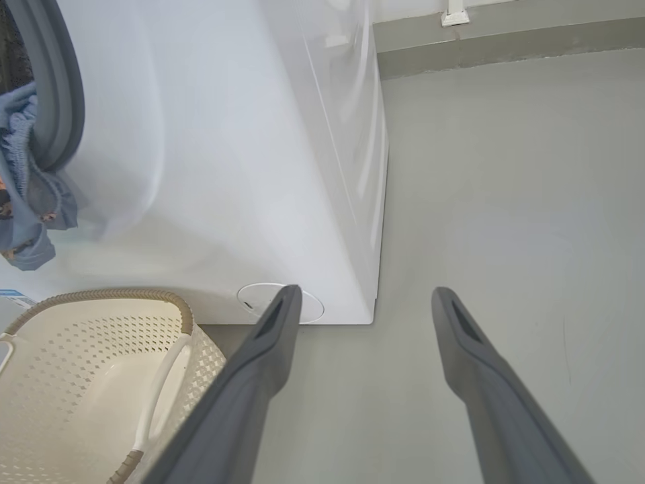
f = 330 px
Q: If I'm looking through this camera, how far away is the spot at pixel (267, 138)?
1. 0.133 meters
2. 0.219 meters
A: 2
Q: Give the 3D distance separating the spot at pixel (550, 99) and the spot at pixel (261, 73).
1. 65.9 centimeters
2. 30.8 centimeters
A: 1
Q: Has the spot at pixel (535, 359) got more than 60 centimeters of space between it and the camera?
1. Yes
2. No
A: 2
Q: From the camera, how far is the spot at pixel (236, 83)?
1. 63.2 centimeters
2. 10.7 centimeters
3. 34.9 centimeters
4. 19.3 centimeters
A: 4
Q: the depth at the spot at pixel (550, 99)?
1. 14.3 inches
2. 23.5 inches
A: 2
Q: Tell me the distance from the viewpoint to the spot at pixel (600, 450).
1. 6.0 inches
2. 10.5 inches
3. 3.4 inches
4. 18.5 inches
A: 2
